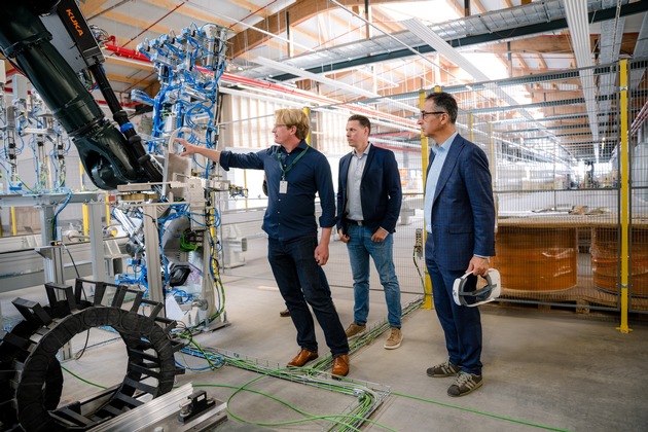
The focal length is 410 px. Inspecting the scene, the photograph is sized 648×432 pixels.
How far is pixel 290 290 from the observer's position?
2.70 meters

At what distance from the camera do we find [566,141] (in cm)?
371

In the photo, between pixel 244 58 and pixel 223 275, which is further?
pixel 244 58

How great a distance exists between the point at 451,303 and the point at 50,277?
2.82 m

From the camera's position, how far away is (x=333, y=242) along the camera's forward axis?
886 centimetres

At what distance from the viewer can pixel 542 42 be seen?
24.7 feet

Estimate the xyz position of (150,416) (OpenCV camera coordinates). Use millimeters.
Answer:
(-771, 890, 1837)

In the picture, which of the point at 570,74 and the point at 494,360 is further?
the point at 570,74

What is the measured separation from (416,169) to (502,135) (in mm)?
1072

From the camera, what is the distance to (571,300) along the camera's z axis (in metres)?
3.78

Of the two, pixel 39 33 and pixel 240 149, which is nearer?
pixel 39 33

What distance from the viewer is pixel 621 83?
3.16 m

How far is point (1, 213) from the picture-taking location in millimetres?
9492

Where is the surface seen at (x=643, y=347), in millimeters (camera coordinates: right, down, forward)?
(2262, 929, 2926)

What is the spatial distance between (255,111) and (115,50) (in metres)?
5.29

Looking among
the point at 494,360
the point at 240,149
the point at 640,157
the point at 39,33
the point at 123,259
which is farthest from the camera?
the point at 240,149

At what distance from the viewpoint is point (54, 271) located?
302cm

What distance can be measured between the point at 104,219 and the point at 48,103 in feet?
27.3

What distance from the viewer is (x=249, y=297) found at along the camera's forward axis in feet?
15.5

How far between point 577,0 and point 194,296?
4.69 m

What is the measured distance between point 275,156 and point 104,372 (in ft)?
6.25

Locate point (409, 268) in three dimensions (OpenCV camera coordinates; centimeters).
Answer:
(126, 78, 606)

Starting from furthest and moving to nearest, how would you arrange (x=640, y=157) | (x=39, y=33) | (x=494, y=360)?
1. (x=640, y=157)
2. (x=494, y=360)
3. (x=39, y=33)
